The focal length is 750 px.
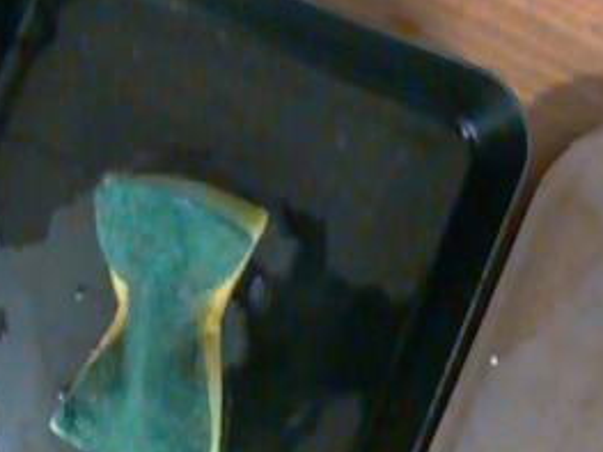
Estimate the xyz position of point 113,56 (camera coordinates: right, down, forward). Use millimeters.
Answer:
(-68, -62, 273)

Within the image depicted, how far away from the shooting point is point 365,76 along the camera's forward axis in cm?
27.0

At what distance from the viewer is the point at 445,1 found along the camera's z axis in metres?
0.28

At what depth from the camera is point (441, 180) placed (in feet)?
0.90

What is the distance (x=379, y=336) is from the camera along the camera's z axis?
0.887ft

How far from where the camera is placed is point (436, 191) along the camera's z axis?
0.895 ft

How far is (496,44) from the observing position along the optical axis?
277 mm

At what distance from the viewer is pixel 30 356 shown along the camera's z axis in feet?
0.88

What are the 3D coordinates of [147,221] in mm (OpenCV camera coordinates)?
(-49, -1, 239)

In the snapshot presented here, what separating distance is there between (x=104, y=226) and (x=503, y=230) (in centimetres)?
13.5

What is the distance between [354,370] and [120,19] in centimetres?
15.4

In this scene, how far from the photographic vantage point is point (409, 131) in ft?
0.90

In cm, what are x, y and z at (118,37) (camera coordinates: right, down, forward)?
(-6.7, -6.9, 27.4)

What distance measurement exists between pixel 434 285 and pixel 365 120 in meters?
0.07

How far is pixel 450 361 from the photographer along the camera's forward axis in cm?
26.5

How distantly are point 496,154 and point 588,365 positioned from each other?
0.09m

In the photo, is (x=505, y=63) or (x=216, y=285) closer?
(x=216, y=285)

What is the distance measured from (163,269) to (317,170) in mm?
68

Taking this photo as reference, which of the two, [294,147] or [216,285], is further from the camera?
[294,147]

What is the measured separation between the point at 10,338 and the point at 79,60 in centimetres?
10.3

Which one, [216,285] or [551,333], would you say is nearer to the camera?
[216,285]
